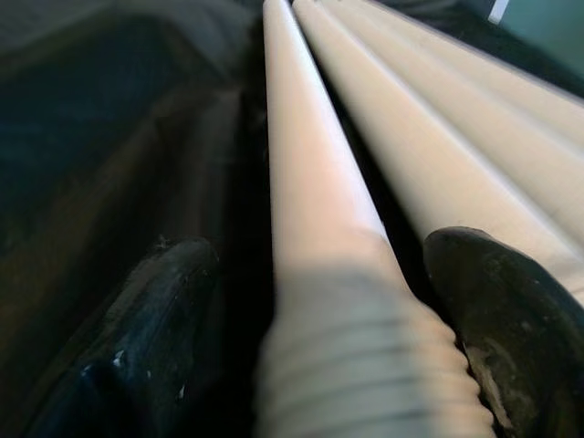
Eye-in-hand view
Work out how far the surface at (553, 226) is from the surface at (129, 295). Report lengths in inches. A rough figure will do. Don't use digits.
four inches
How much distance separates the camera from the surface at (397, 159)? Report lengths in inches. A rough figure will do. Don't use digits.
six inches
From the camera, how far is the surface at (46, 258)? Report lengths in inches. A rough figure will do. Don't use digits.
four inches
What's the camera's distance to the surface at (36, 255)? Report lengths in inches. A rough figure will do. Don't use digits.
four inches
Where along the depth axis is the surface at (553, 226), counting from the camera? Report lengths in inches. A rough figure will do. Don't use digits.
four inches
At what distance from the camera does the surface at (574, 244) appear? Report lengths in inches. A rough figure will do. Don't use digits.
four inches
dist the surface at (519, 391) to the surface at (574, 244)? Report lengths in inches. A rough figure will do. Don't use digits.
two inches
